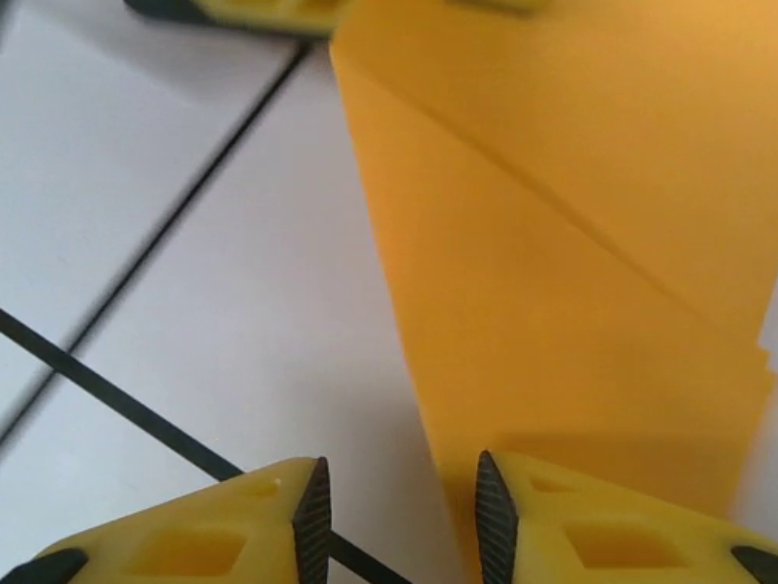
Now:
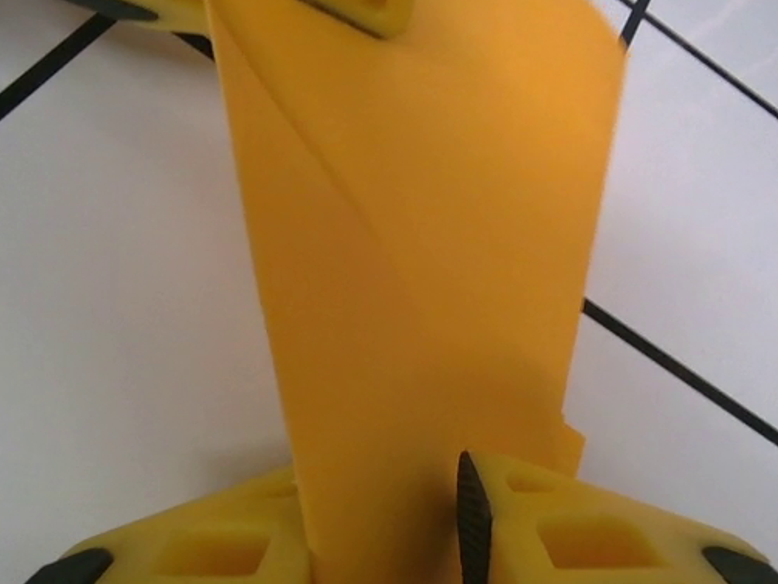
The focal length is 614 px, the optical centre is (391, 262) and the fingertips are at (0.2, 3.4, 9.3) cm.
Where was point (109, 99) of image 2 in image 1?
[317, 111]
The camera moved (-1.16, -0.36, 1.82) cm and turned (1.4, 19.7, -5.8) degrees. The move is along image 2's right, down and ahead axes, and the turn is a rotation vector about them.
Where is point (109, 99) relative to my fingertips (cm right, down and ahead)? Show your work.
Same point in image 1: (317, 111)
Lens distortion: too large to triangulate
Depth ~ 11.7 cm
Right of the camera = (x - centre x) * depth / focal length = (109 - 391) * 11.7 / 614 = -5.4 cm
Down from the camera = (y - centre y) * depth / focal length = (99 - 262) * 11.7 / 614 = -3.1 cm
From the fingertips = (right, down, depth) - fingertips = (-5.4, -3.1, 11.7) - (0.2, 3.4, 9.3) = (-5.6, -6.5, 2.4) cm
Would closing now pinch that exact spot? no
